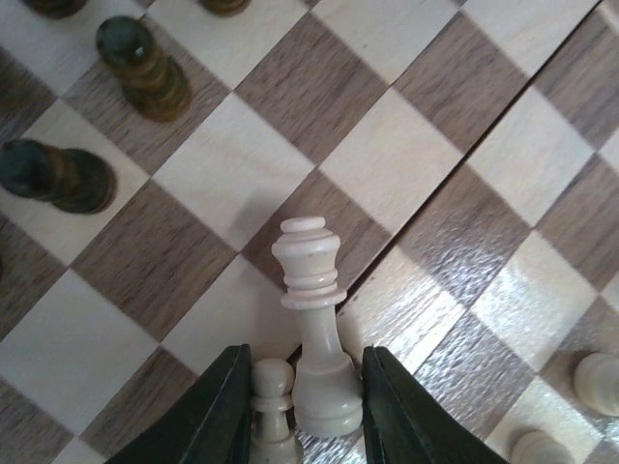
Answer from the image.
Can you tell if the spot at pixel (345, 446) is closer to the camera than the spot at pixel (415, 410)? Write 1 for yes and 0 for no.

0

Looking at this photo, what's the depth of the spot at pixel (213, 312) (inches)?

3.9

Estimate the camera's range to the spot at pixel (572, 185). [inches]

4.3

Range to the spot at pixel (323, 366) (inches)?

3.4

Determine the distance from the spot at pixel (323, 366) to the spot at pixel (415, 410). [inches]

1.1

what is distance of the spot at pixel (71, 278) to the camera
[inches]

3.7

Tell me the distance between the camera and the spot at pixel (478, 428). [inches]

4.2

